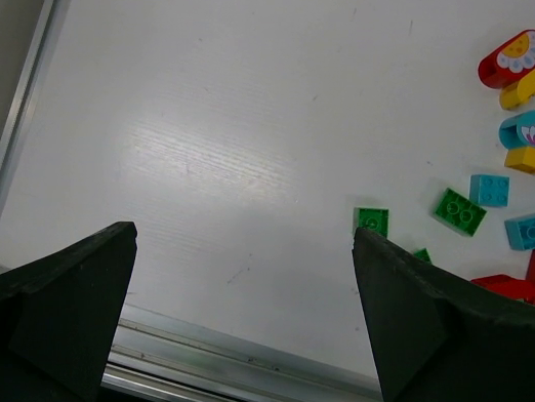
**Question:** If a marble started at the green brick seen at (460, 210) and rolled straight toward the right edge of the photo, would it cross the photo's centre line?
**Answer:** No

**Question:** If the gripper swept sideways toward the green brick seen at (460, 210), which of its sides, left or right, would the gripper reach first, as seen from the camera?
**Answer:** Left

